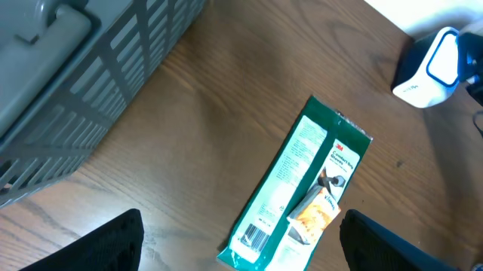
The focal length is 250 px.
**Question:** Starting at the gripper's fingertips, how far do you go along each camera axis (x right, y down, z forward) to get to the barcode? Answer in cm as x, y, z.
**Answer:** (1.6, 12.0, 26.4)

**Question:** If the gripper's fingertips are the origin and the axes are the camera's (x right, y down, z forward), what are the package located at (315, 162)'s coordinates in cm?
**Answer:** (12.0, 0.9, 30.8)

